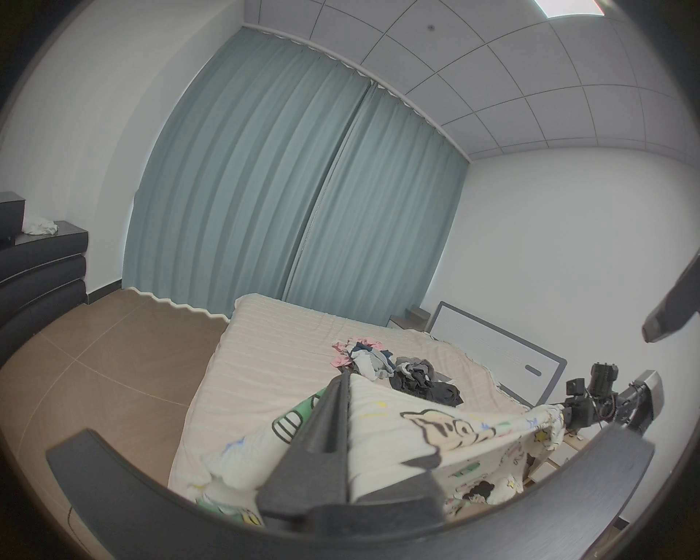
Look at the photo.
Q1. distance from camera to the surface at (422, 198)? Report lengths in feet. Round it. Number only.
A1. 7

Q2. Give me the range from the camera to the surface at (395, 109). Report lengths in feet. Round it. Number only.
A2. 5

Q3. Is the camera closer to the surface at (437, 393) than to the surface at (477, 147)? Reply YES or NO.
A3. YES

Q4. What's the depth of the surface at (467, 170) in this frame? Report lengths in feet. Round it. Number only.
A4. 7

